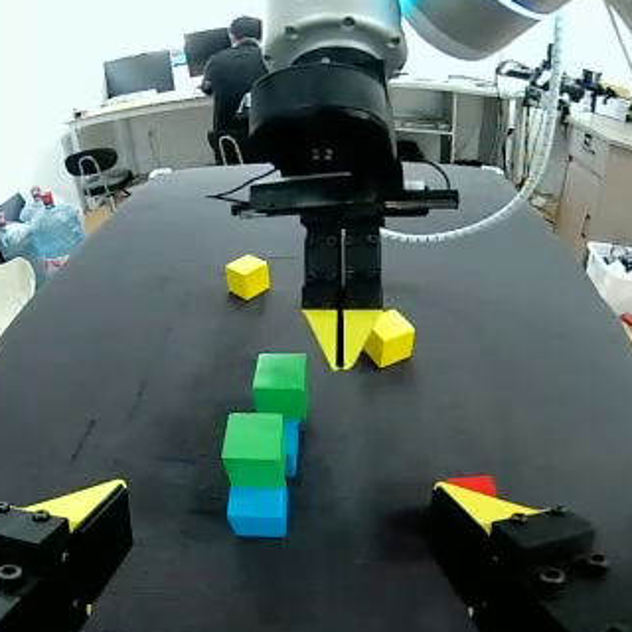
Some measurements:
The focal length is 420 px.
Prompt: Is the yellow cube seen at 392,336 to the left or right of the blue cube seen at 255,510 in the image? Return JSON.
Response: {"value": "right"}

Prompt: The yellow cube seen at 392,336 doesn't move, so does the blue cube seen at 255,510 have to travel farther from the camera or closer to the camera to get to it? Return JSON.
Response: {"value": "farther"}

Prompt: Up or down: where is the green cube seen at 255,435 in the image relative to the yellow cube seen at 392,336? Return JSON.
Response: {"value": "down"}

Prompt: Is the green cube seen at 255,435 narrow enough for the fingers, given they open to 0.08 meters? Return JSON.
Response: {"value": true}

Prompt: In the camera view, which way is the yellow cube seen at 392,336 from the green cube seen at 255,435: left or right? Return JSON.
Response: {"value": "right"}

